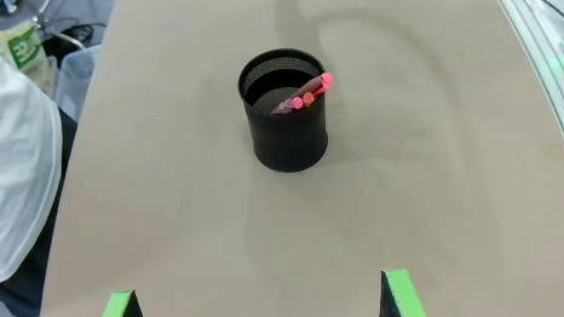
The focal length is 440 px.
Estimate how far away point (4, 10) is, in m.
2.69
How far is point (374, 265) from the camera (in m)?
0.40
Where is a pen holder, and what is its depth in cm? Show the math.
Location: (291, 142)
Edge pixels: (279, 50), (286, 171)
Apparent size = sqrt((286 - 279)**2 + (171 - 50)**2) = 121 px
Actual size ~ 12.4 cm
Distance = focal length * actual size / apparent size = 440 * 12.4 / 121 = 45.1 cm
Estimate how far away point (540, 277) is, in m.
0.36
